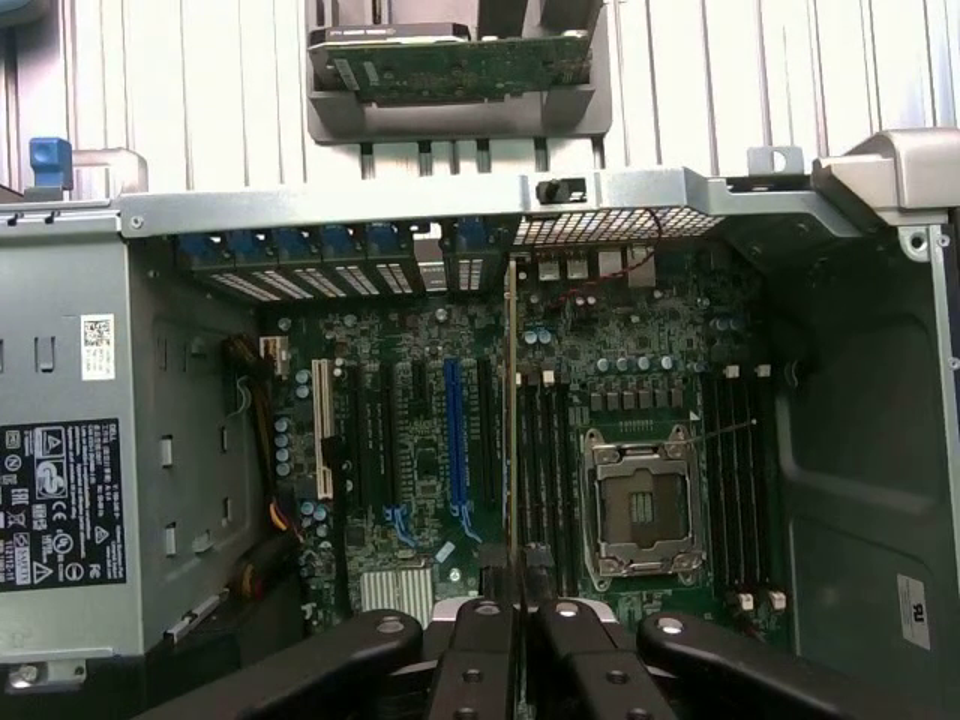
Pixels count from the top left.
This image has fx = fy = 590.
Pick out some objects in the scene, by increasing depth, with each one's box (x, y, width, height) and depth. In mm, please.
- green expansion card: [268, 250, 521, 396]; 377 mm
- gray plastic holder: [303, 0, 309, 144]; 386 mm

